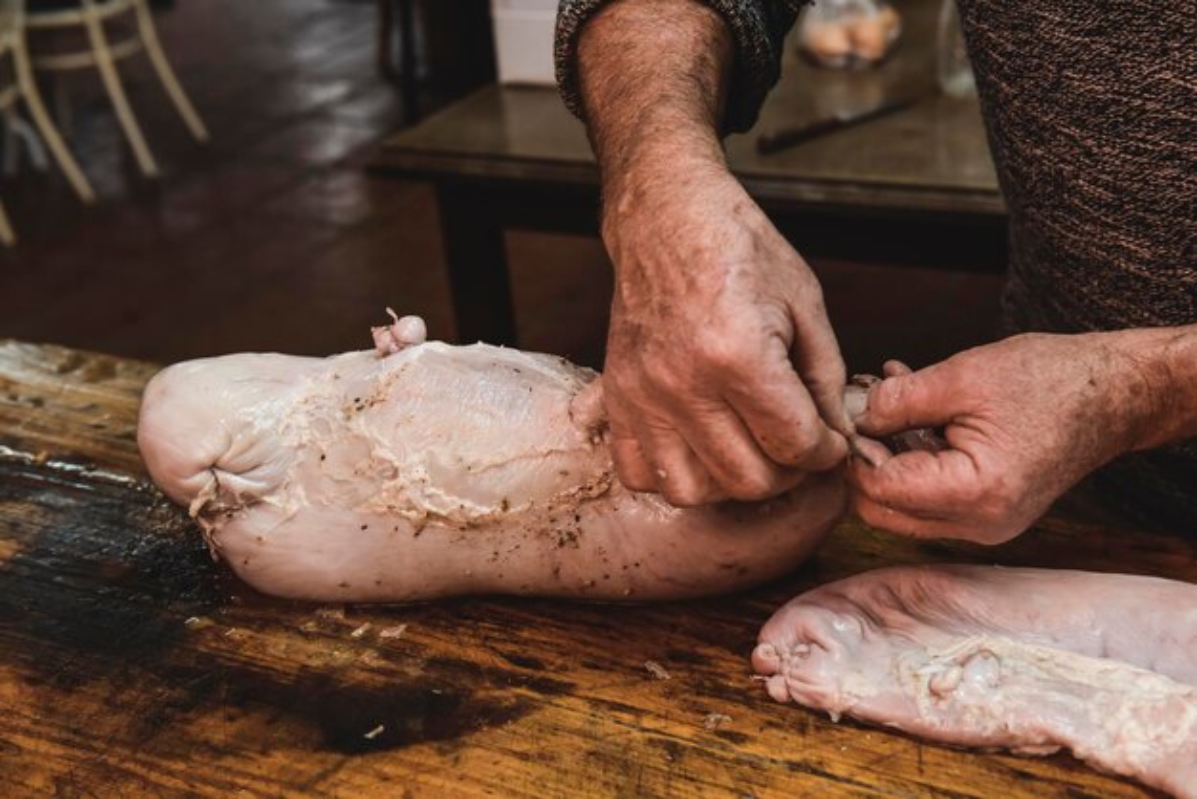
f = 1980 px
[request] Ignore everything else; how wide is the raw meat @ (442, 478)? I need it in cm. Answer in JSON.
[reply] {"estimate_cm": 9.7}
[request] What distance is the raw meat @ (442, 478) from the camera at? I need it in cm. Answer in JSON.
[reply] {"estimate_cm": 74.4}
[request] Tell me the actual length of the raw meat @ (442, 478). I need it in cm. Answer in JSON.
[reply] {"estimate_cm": 26.0}
